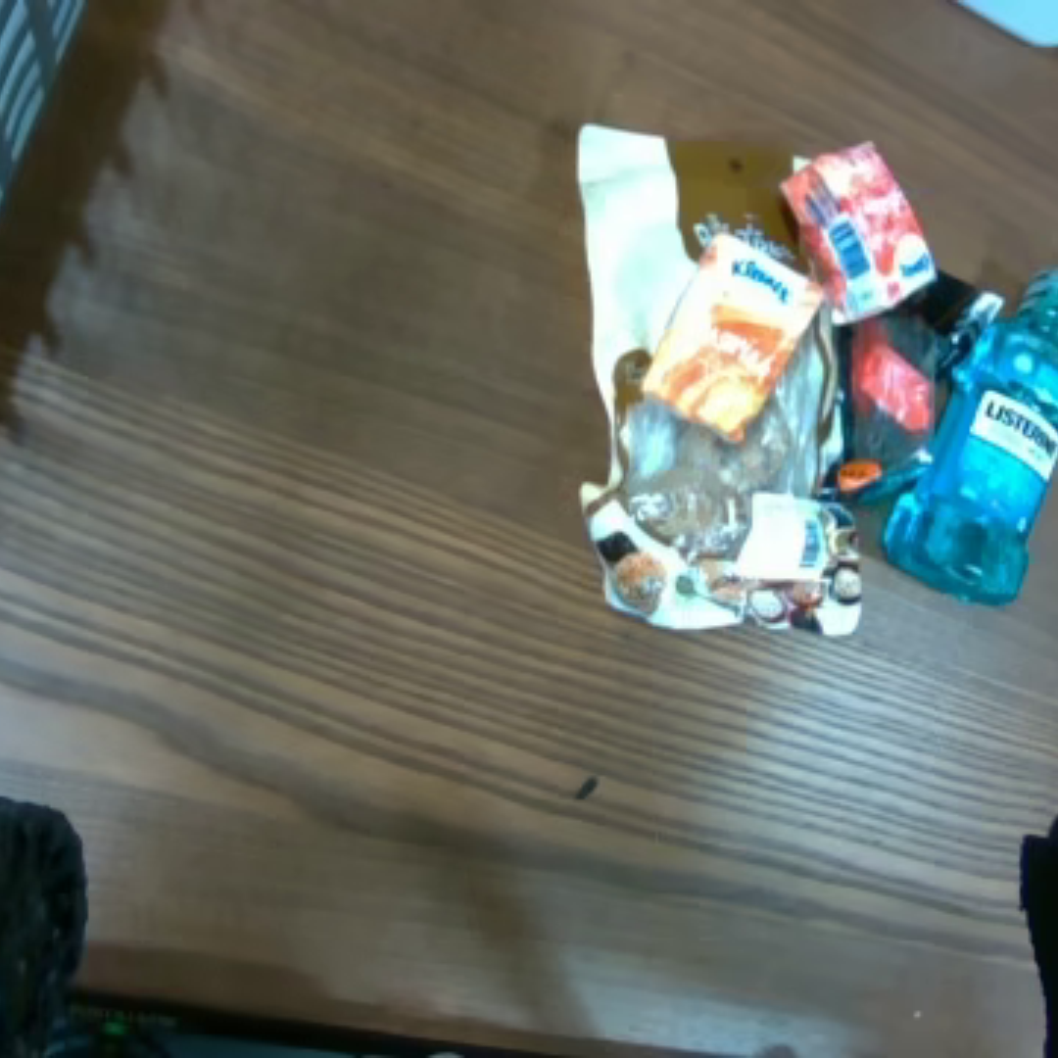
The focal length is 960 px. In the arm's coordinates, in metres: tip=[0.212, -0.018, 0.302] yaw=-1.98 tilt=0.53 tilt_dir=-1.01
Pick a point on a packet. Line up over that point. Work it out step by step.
Packet: at (724, 548)
Where the gripper would land: (317, 591)
Offset right in the image ~ 0.176 m
Offset up in the image ~ 0.020 m
Image right, in the arm's axes = (cos(yaw), sin(yaw)) = (cos(-1.98), sin(-1.98)) = (-0.398, -0.917)
Image up, in the arm's axes = (-sin(yaw), cos(yaw)) = (0.917, -0.398)
Move = offset right * image right + offset up * image up = 0.176 * (-0.398, -0.917) + 0.020 * (0.917, -0.398) = (-0.052, -0.169) m
New position = tip + move = (0.212, -0.018) + (-0.052, -0.169) = (0.160, -0.187) m
Distance to move = sqrt((-0.052)**2 + (-0.169)**2) = 0.177 m
Lined up already (within 0.02 m)? 0.177 >= 0.02, so no
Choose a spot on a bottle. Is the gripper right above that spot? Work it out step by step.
Bottle: at (959, 524)
Where the gripper would land: (317, 591)
Offset right in the image ~ 0.303 m
Offset up in the image ~ 0.031 m
Image right, in the arm's axes = (cos(yaw), sin(yaw)) = (cos(-1.98), sin(-1.98)) = (-0.398, -0.917)
Image up, in the arm's axes = (-sin(yaw), cos(yaw)) = (0.917, -0.398)
Move = offset right * image right + offset up * image up = 0.303 * (-0.398, -0.917) + 0.031 * (0.917, -0.398) = (-0.092, -0.290) m
New position = tip + move = (0.212, -0.018) + (-0.092, -0.290) = (0.120, -0.308) m
Distance to move = sqrt((-0.092)**2 + (-0.290)**2) = 0.304 m
Lined up (within 0.02 m)? 0.304 >= 0.02, so no
